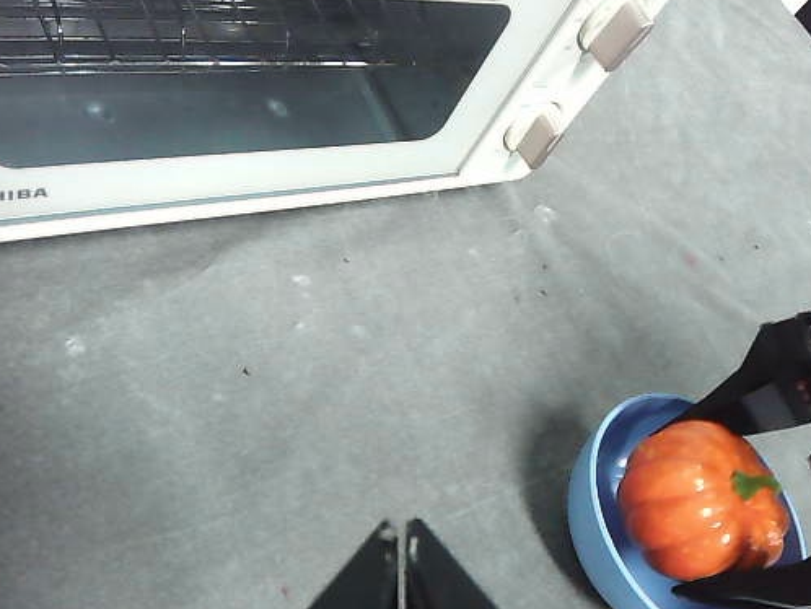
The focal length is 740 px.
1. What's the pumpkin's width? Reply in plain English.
Looks like 0.074 m.
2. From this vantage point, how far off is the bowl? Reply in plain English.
Its depth is about 0.353 m.
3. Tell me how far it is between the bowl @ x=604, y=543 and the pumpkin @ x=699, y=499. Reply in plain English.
~0.048 m
